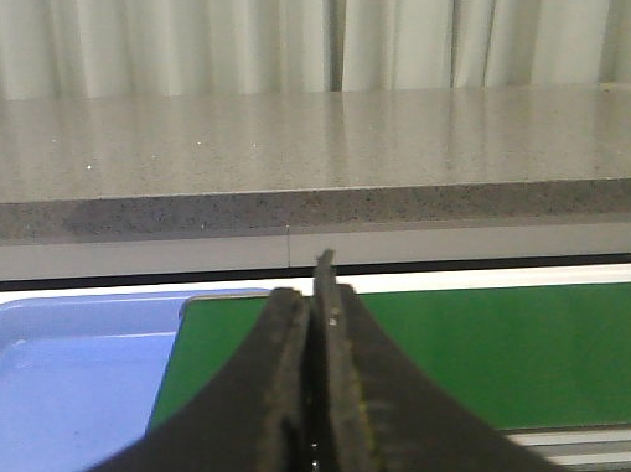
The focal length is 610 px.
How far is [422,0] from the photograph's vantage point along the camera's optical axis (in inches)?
44.36

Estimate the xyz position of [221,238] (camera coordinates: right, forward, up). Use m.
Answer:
(-0.095, 0.615, -0.002)

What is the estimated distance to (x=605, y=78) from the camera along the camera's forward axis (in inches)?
47.43

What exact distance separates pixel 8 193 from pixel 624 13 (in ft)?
3.746

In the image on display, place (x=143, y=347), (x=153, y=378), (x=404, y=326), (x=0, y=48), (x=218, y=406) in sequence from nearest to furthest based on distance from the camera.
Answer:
(x=218, y=406)
(x=404, y=326)
(x=153, y=378)
(x=143, y=347)
(x=0, y=48)

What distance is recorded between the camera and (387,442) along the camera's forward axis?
69mm

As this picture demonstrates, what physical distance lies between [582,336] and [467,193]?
9.39 inches

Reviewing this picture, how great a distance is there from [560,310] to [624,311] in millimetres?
40

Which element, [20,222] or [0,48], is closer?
[20,222]

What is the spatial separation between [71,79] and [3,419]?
3.038 ft

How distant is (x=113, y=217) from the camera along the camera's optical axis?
1.957 feet

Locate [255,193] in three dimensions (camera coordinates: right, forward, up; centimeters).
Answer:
(-5.8, 59.4, 4.1)

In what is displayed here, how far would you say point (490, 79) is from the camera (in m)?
1.194

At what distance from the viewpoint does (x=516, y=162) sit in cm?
66.8

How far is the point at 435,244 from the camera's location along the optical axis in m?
0.629

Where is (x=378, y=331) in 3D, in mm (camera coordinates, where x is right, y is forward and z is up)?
(10, 97, -15)

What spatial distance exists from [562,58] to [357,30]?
0.421 metres

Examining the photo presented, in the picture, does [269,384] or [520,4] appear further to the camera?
[520,4]

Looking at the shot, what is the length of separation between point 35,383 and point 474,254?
42.1 centimetres

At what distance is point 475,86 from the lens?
1196mm

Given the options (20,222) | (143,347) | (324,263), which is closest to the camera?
(324,263)

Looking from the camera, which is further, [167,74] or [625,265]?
[167,74]

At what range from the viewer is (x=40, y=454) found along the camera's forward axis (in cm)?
40.2
